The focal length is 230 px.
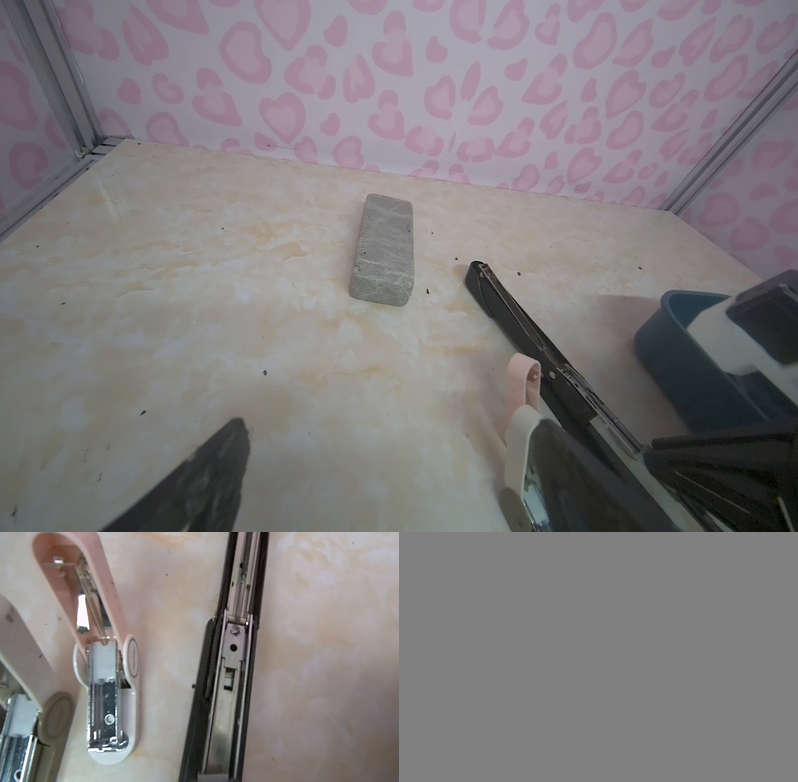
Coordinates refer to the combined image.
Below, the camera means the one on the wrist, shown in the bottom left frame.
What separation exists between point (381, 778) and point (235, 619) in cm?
12.6

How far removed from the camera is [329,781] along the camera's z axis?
132mm

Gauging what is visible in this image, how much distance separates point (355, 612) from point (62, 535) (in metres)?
0.167

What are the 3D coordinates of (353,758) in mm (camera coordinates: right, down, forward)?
(93, 57, 134)

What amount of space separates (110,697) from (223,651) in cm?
6.4

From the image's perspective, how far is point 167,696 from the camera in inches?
5.57

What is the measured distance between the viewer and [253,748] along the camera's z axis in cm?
13.5

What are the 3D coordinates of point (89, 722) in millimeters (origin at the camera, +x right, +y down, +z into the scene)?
(-58, 33, 125)

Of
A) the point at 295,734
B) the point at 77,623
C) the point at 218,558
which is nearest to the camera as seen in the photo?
the point at 77,623

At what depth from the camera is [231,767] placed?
0.106 metres

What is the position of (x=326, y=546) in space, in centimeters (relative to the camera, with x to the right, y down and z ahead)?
(9.0, -7.3, 16.0)

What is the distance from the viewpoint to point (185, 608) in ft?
0.498

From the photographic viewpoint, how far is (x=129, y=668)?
124mm

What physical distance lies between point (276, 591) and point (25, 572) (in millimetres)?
164

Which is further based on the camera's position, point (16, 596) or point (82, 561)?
point (16, 596)

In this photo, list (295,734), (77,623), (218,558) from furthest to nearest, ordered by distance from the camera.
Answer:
(218,558)
(295,734)
(77,623)

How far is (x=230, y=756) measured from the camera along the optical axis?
0.106 meters

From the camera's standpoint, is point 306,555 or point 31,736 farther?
point 306,555

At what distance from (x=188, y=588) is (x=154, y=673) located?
0.187ft

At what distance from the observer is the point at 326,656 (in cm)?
14.6

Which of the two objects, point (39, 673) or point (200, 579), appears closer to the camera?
point (39, 673)

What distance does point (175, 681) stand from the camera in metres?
0.143

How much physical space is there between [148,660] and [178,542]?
0.258 feet
